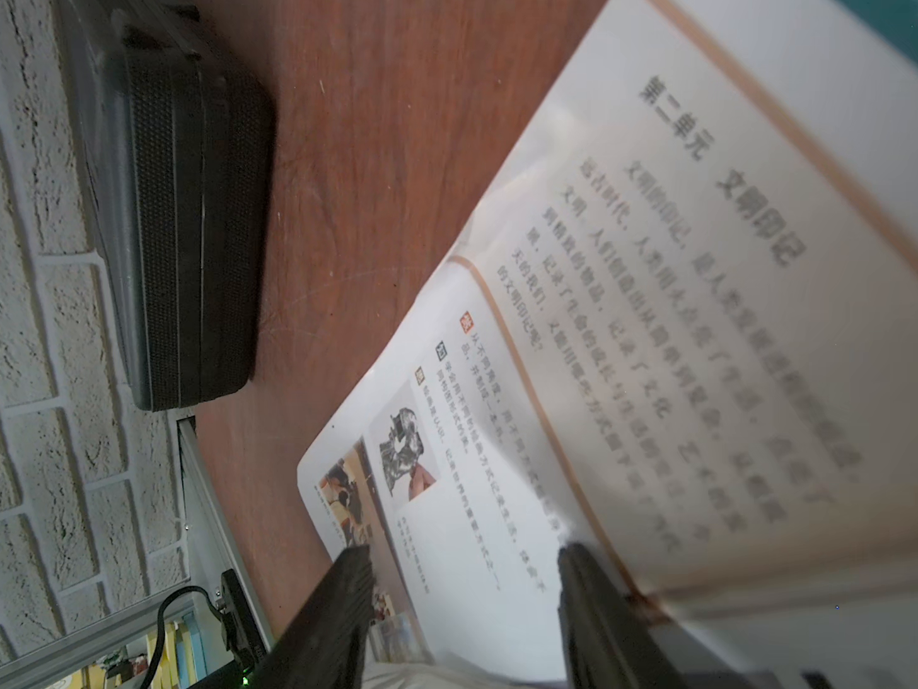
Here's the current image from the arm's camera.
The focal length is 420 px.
**Sideways move to line up with the black case near (188, 221), please.**
5.3 inches left

**Estimate how much forward motion is left before the fingertips come level with the black case near (188, 221).**
5.4 inches

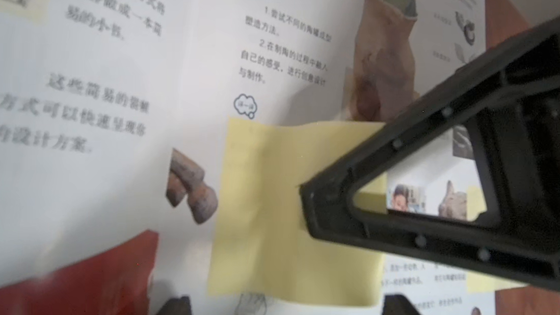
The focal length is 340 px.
**Sideways move to line up with the used sticky note near (269, 222), please.**
0.3 inches left

**Estimate how much forward motion is left before the fingertips come level with the used sticky note near (269, 222).**
0.8 inches

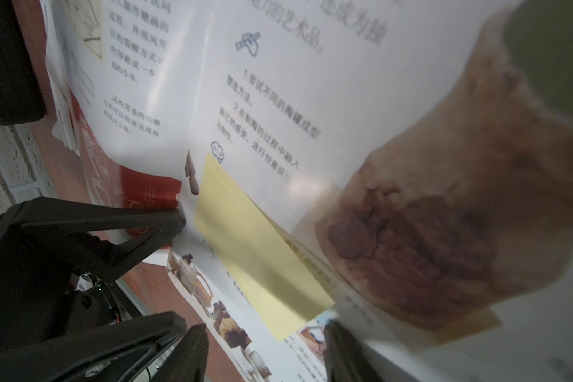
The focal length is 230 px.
**Estimate how much forward motion is left before the fingertips come level with the note.**
0.8 inches

